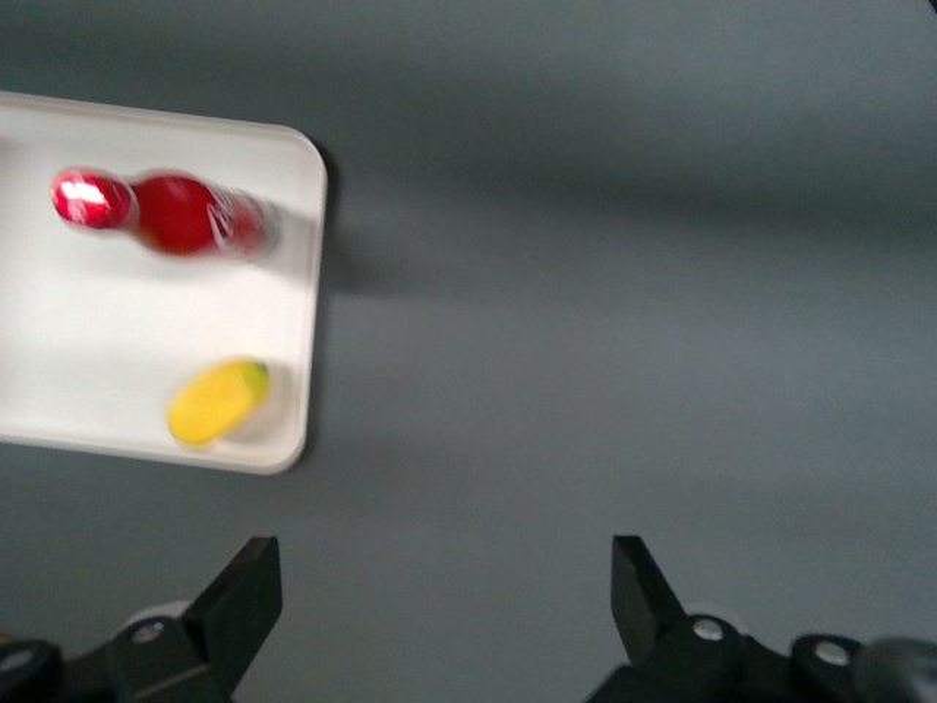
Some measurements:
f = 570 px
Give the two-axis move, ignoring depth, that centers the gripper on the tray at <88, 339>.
Left 302 millimetres; up 26 millimetres.
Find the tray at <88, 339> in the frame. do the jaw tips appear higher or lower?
Lower.
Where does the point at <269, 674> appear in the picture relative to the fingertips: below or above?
Below.
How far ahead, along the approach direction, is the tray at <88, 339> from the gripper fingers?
297 millimetres.
